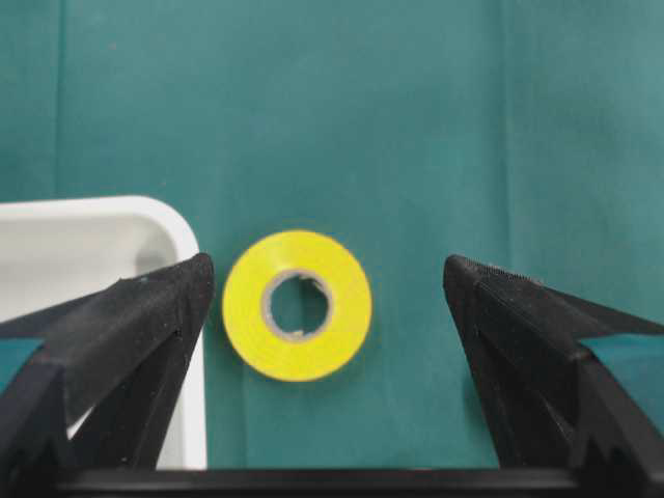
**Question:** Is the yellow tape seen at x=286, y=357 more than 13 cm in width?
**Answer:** nope

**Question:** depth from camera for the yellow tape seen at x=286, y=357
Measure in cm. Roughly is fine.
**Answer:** ~33 cm

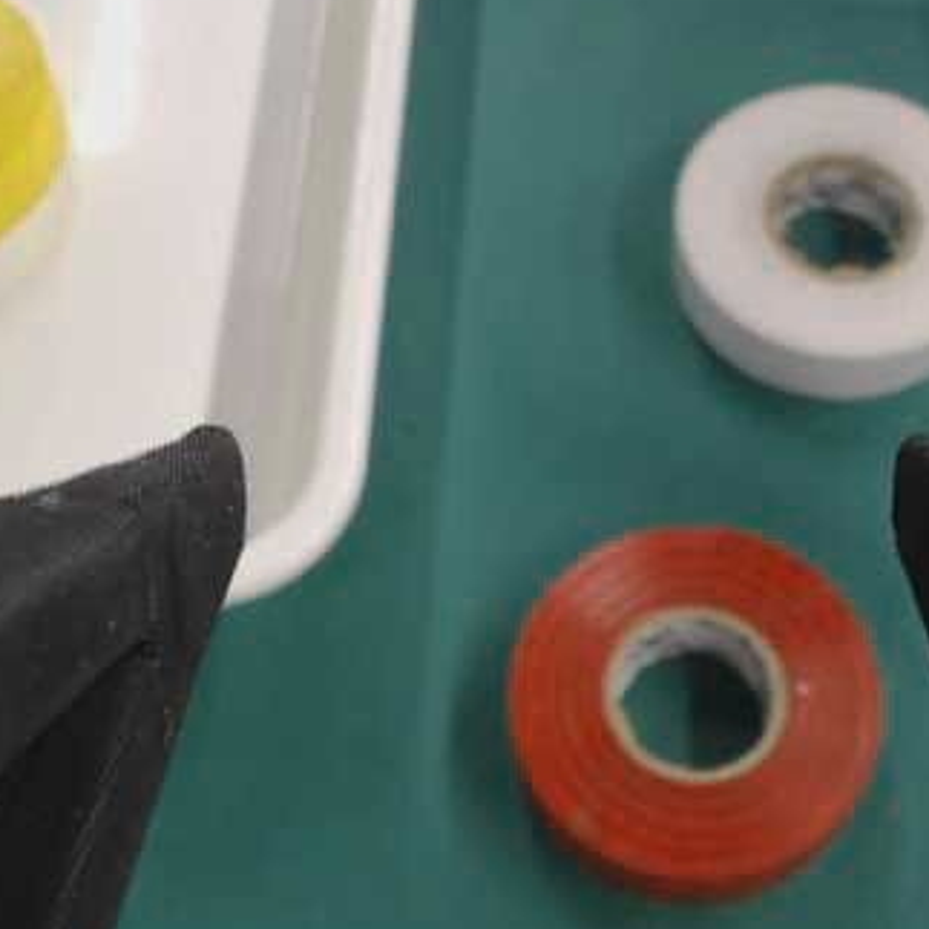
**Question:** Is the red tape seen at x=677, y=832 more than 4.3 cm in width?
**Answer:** yep

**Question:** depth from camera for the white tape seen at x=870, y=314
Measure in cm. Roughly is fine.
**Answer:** ~41 cm

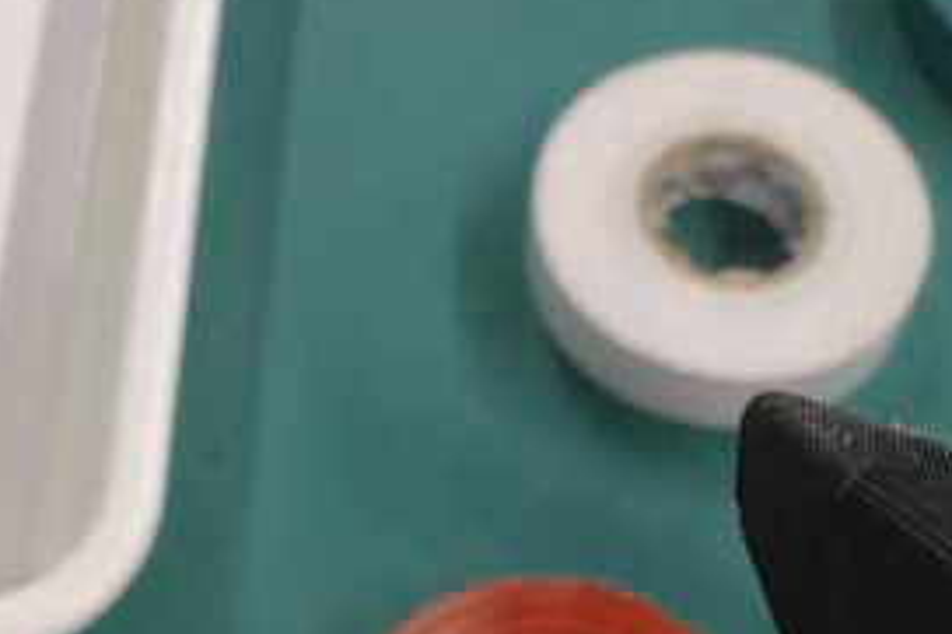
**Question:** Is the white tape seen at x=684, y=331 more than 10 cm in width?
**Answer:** nope

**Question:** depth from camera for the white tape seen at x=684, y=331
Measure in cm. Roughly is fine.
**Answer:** ~41 cm

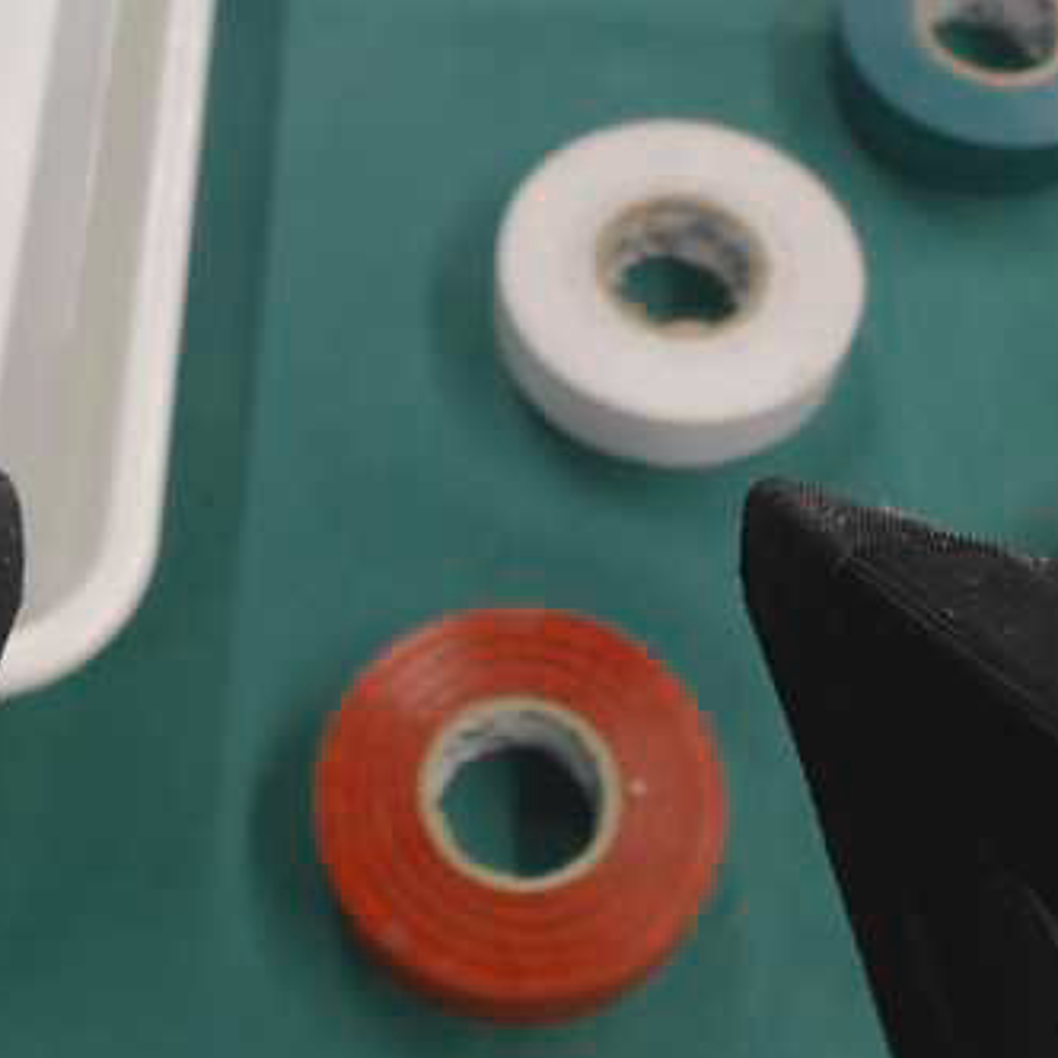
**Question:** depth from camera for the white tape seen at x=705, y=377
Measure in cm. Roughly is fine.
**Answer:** ~41 cm

